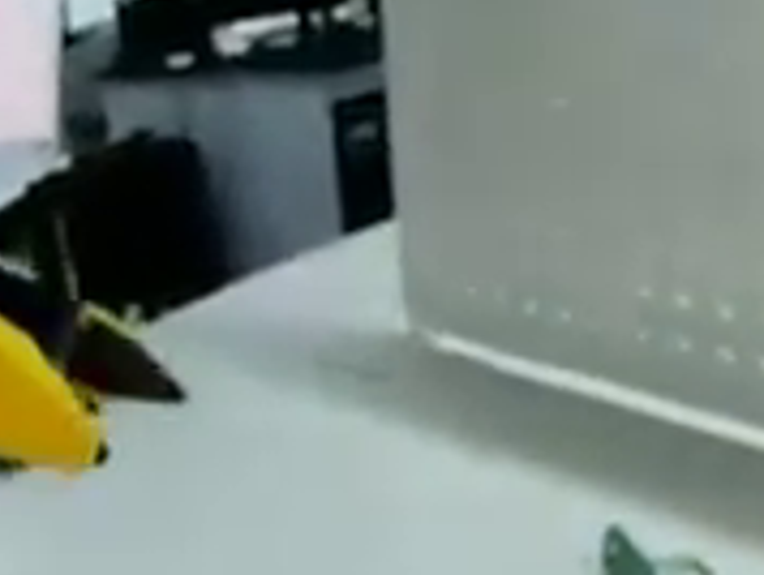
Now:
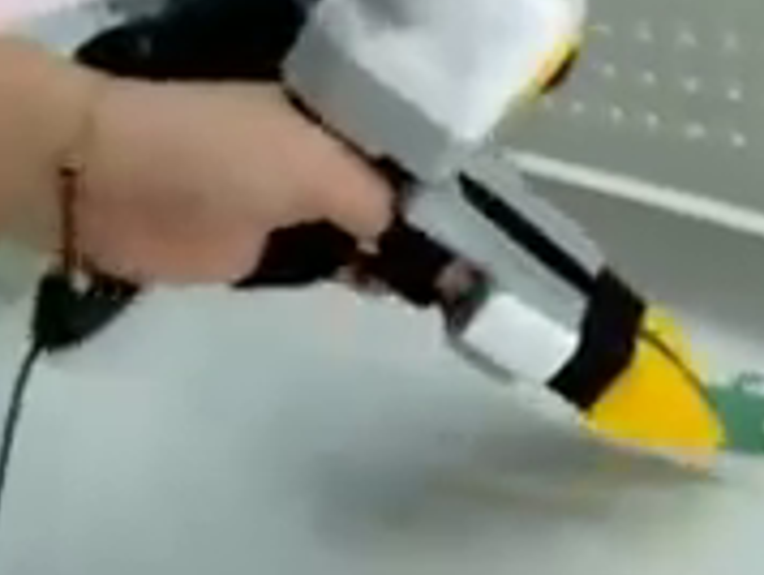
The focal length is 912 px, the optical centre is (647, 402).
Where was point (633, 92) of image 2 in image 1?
[549, 289]
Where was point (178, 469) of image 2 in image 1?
out of view
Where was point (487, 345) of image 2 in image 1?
moved
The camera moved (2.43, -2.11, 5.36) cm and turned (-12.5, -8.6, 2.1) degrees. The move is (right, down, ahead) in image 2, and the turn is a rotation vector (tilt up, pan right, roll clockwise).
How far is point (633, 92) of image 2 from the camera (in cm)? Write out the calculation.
In image 1: (549, 289)
Lens distortion: too large to triangulate
Depth by eye ≈ 46.0 cm
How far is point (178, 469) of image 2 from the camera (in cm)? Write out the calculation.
In image 1: out of view, so can't triangulate
Depth by eye ≈ 36.7 cm
